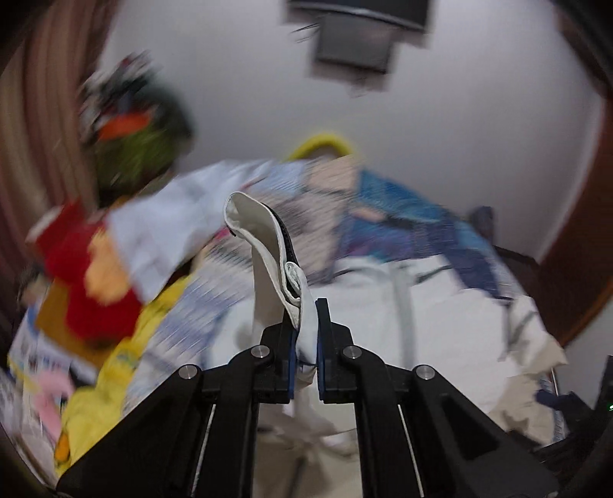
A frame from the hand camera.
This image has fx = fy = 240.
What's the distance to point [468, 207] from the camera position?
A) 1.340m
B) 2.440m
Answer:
A)
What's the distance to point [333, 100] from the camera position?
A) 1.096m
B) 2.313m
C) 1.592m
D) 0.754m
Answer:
A)
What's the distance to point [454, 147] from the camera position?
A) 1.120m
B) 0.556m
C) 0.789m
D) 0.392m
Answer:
A)
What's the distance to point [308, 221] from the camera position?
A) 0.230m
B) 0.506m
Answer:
B)
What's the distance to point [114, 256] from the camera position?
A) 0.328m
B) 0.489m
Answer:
A)
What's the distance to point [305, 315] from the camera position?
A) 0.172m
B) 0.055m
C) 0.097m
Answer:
C)
